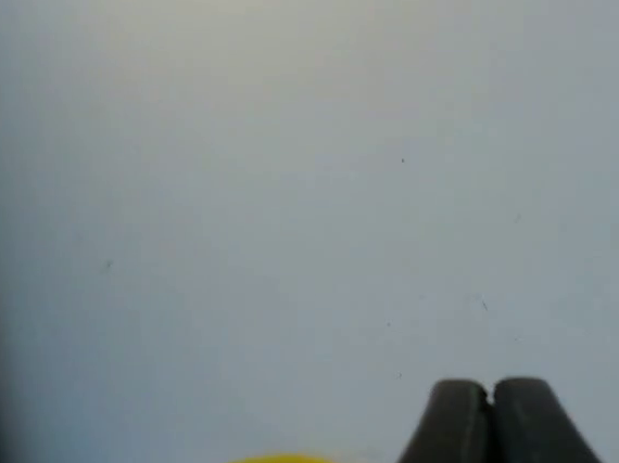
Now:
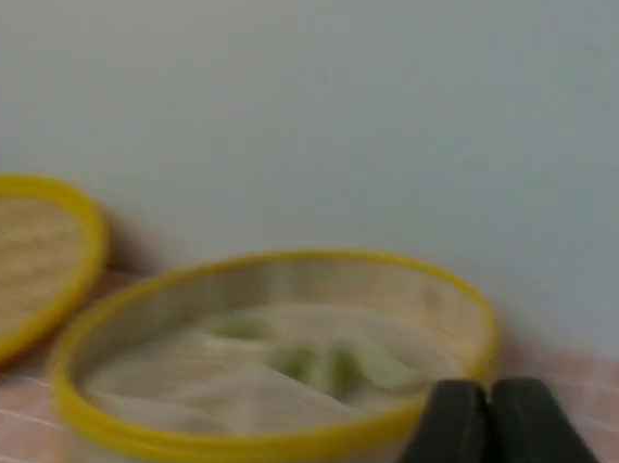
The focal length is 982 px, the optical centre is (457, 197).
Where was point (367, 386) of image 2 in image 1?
out of view
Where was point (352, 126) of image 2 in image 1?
[582, 395]
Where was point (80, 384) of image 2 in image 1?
out of view
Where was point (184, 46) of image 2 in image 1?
[424, 332]
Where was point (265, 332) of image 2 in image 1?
out of view
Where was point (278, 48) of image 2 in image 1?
[507, 329]
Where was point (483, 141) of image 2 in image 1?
out of view
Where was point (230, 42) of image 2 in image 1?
[465, 327]
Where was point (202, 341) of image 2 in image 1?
out of view
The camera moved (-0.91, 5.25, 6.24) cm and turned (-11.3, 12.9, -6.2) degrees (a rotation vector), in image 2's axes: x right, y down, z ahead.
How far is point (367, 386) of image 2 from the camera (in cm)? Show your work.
Match in image 1: out of view, so can't triangulate
Depth: about 60.5 cm
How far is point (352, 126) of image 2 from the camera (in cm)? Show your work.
Match in image 1: (582, 395)
Lens distortion: small
Corrected for the turn = (582, 395) rotated by (11.3, -12.9, 6.2) degrees = (348, 198)
Shift in y = 198 - 126 = 72 px
Pixels from centre = 198 - 197 = 1 px
Depth = (focal length * move down - pixels from centre * move ahead) / shift = (982 * 5.25 - 1 * 6.24) / 72 = (5155.5 - 6.24) / 72 = 5149.26 / 72 = 71.5 cm
